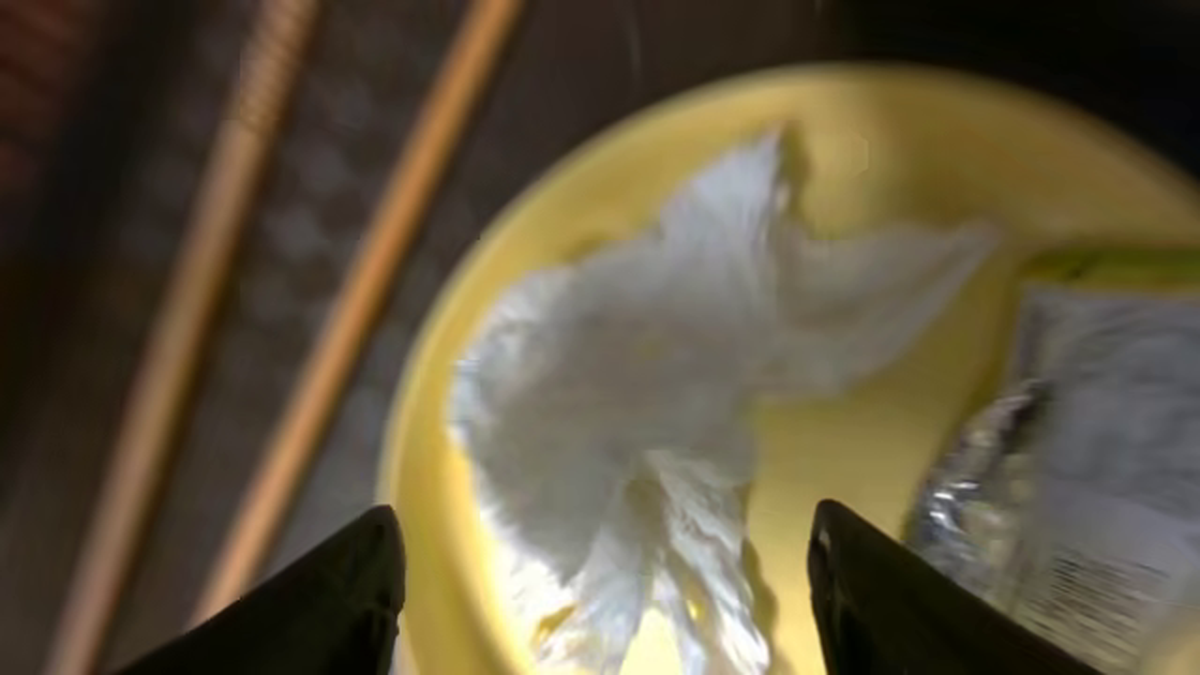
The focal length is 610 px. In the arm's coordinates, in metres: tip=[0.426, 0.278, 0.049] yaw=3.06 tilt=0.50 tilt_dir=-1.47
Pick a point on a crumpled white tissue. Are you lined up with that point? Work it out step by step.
Crumpled white tissue: pixel (645, 375)
Where the gripper would land: (615, 496)
Gap right in the picture ≈ 0.007 m
Gap up in the picture ≈ 0.029 m
Picture right, in the arm's axes = (cos(yaw), sin(yaw)) = (cos(3.06), sin(3.06)) = (-0.997, 0.082)
Picture up, in the arm's axes = (-sin(yaw), cos(yaw)) = (-0.082, -0.997)
Move = gap right × picture right + gap up × picture up = 0.007 × (-0.997, 0.082) + 0.029 × (-0.082, -0.997) = (-0.009, -0.028) m
Goal = tip + move = (0.426, 0.278) + (-0.009, -0.028) = (0.417, 0.250) m
Length of the move = √((-0.009)² + (-0.028)²) = 0.029 m
Lined up (within 0.02 m)? 0.029 ≥ 0.02, so no
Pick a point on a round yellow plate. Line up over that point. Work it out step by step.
Round yellow plate: pixel (846, 467)
Where the gripper would land: (615, 496)
Gap right in the picture ≈ 0.052 m
Gap up in the picture ≈ 0.008 m
Picture right, in the arm's axes = (cos(yaw), sin(yaw)) = (cos(3.06), sin(3.06)) = (-0.997, 0.082)
Picture up, in the arm's axes = (-sin(yaw), cos(yaw)) = (-0.082, -0.997)
Move = gap right × picture right + gap up × picture up = 0.052 × (-0.997, 0.082) + 0.008 × (-0.082, -0.997) = (-0.052, -0.004) m
Goal = tip + move = (0.426, 0.278) + (-0.052, -0.004) = (0.374, 0.274) m
Length of the move = √((-0.052)² + (-0.004)²) = 0.052 m
Lined up before moving (within 0.02 m)? 0.052 ≥ 0.02, so no
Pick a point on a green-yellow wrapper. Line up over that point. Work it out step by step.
Green-yellow wrapper: pixel (1086, 450)
Where the gripper would land: (615, 496)
Gap right in the picture ≈ 0.089 m
Gap up in the picture ≈ 0.015 m
Picture right, in the arm's axes = (cos(yaw), sin(yaw)) = (cos(3.06), sin(3.06)) = (-0.997, 0.082)
Picture up, in the arm's axes = (-sin(yaw), cos(yaw)) = (-0.082, -0.997)
Move = gap right × picture right + gap up × picture up = 0.089 × (-0.997, 0.082) + 0.015 × (-0.082, -0.997) = (-0.090, -0.008) m
Goal = tip + move = (0.426, 0.278) + (-0.090, -0.008) = (0.336, 0.270) m
Length of the move = √((-0.090)² + (-0.008)²) = 0.090 m
Lined up before moving (within 0.02 m)? 0.090 ≥ 0.02, so no
